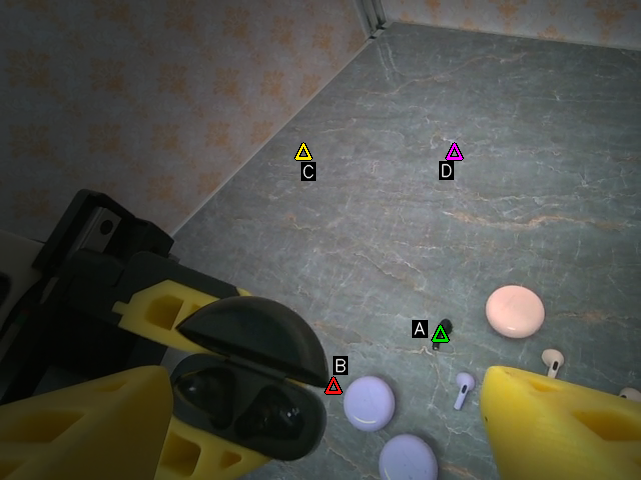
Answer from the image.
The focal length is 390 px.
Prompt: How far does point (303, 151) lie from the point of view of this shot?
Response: approximately 64.1cm

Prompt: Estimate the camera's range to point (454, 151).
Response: approximately 51.4cm

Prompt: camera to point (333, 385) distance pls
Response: approximately 40.7cm

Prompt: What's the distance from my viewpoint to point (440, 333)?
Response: approximately 38.8cm

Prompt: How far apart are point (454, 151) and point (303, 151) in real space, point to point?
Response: approximately 24.2cm

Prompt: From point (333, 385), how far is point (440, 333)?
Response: approximately 12.4cm

